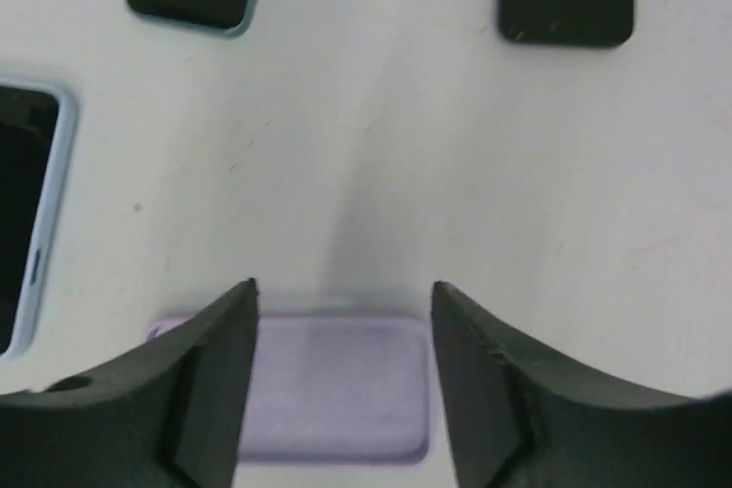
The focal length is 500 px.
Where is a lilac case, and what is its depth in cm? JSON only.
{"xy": [339, 384], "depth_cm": 25.8}
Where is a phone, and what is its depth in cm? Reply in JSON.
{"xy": [4, 131], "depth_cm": 26.5}
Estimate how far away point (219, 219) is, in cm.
26.7
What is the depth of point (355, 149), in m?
0.266
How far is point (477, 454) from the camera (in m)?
0.096
